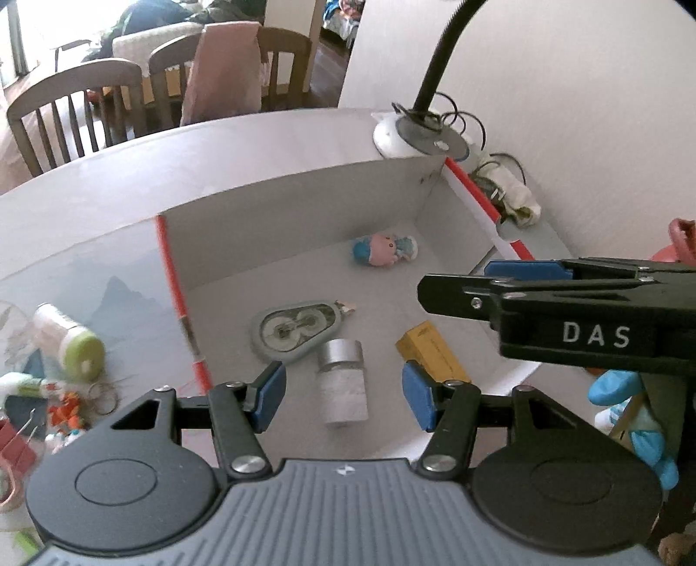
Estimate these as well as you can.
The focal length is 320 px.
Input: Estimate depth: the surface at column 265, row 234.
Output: The depth is 26.8 cm.
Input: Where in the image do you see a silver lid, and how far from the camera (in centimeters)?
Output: column 341, row 352, 24.2 cm
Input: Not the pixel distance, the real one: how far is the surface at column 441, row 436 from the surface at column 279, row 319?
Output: Around 21.2 cm, point to point.
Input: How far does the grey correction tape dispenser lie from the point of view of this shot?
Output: Maybe 26.8 cm.
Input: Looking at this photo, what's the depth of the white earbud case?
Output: There isn't a white earbud case in this view.
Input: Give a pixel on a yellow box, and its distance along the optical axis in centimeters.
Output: column 433, row 353, 26.2 cm
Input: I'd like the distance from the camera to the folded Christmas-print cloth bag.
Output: I can't spot any folded Christmas-print cloth bag.
